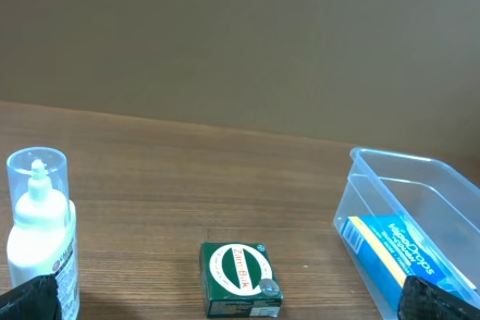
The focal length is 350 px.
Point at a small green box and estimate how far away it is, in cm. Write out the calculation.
Position in the image: (238, 281)
Edges: (202, 280), (276, 279)
Apparent size = √((276 - 202)² + (280 - 279)²) = 74 px
True size ≈ 6.4 cm
Depth = focal length × true size / apparent size = 350 × 6.4 / 74 = 30.3 cm
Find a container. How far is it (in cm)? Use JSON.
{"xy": [403, 185], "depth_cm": 42.6}
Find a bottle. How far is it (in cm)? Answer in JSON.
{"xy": [42, 244], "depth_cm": 19.5}
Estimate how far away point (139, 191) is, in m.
0.420
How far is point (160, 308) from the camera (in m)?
0.285
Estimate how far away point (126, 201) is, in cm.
39.6
